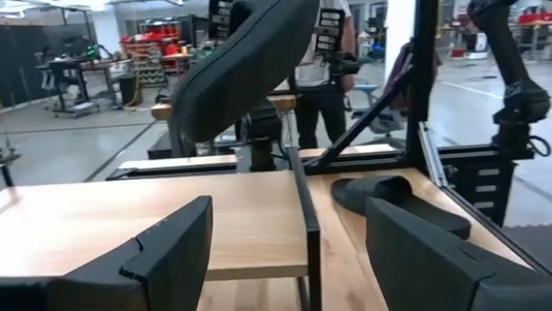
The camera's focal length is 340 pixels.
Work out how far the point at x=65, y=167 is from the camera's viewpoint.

324.1 cm

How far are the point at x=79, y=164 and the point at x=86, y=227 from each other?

346.8 cm

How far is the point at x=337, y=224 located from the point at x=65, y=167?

344.7 cm

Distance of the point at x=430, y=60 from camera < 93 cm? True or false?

true

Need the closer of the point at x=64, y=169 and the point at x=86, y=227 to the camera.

the point at x=86, y=227

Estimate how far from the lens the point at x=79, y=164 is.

330.9 cm

